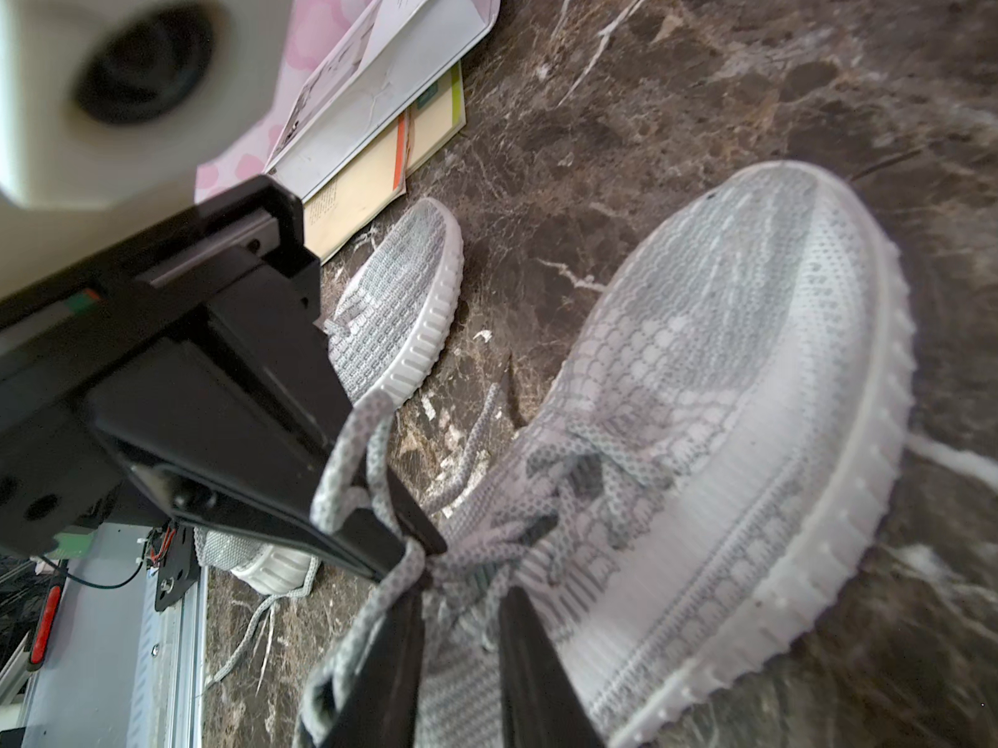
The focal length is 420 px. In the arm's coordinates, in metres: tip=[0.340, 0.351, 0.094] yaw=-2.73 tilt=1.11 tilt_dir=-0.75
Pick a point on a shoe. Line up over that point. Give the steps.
Shoe: at (679, 507)
Where the gripper would land: (479, 614)
Error right in the picture ≈ 0.042 m
Error up in the picture ≈ 0.024 m
Picture right, in the arm's axes = (cos(yaw), sin(yaw)) = (cos(-2.73), sin(-2.73)) = (-0.916, -0.400)
Picture up, in the arm's axes = (-sin(yaw), cos(yaw)) = (0.400, -0.916)
Move = error right · picture right + error up · picture up = 0.042 · (-0.916, -0.400) + 0.024 · (0.400, -0.916) = (-0.029, -0.039) m
Goal = tip + move = (0.340, 0.351) + (-0.029, -0.039) = (0.311, 0.312) m
Length of the move = √((-0.029)² + (-0.039)²) = 0.049 m
Lined up before the move (within 0.02 m)? 0.049 ≥ 0.02, so no
